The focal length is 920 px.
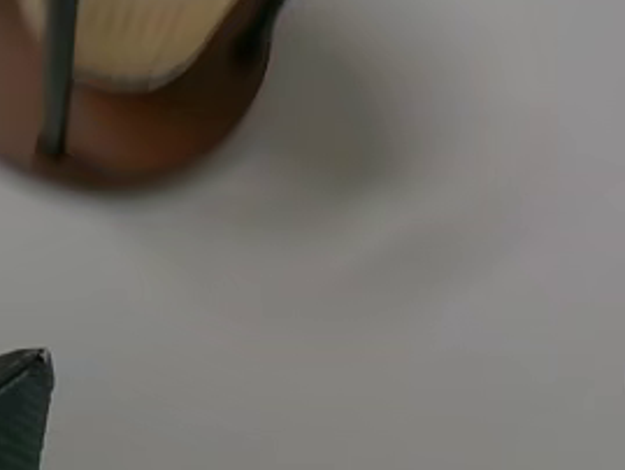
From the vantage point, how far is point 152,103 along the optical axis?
0.854 ft

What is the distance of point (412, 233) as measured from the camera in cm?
28.4

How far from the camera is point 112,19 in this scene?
0.204 meters

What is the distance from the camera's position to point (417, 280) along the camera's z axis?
11.07 inches

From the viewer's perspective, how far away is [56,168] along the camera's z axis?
250mm

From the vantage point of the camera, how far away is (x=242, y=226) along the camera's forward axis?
0.882ft

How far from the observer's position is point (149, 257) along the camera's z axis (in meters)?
0.258

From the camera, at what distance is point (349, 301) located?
10.76 inches

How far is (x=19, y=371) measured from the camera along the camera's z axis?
9.2cm
